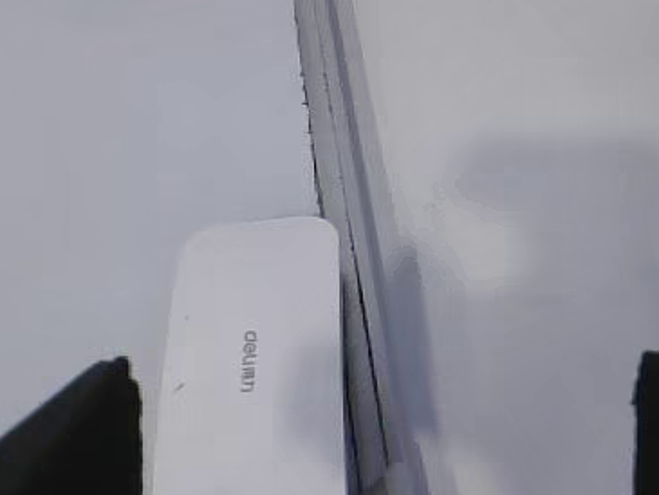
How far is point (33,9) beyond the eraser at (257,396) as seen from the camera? 18.0 centimeters
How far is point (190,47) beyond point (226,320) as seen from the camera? 12.4 centimeters
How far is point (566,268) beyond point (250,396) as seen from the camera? 5.1 centimeters
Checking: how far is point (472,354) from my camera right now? 32.9 centimeters
